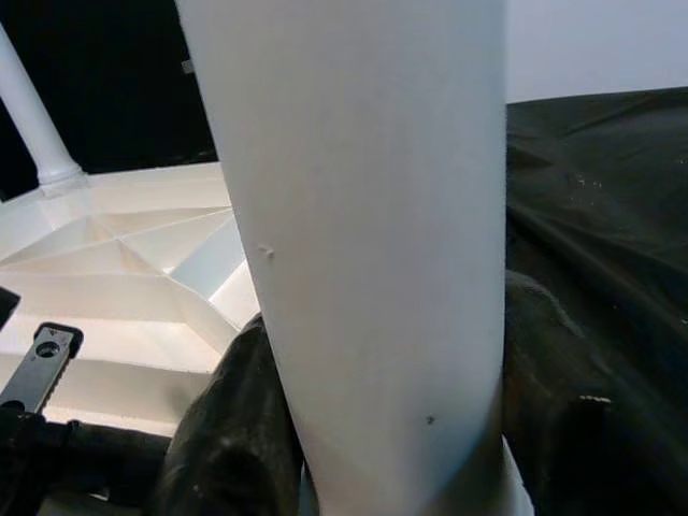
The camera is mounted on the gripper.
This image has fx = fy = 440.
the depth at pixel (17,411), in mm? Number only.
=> 118
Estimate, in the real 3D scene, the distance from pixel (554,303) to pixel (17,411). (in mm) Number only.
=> 137
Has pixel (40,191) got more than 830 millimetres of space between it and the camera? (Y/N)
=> N
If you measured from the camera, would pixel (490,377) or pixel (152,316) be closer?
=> pixel (490,377)
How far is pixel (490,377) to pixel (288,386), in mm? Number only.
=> 29
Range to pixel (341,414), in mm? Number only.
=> 60
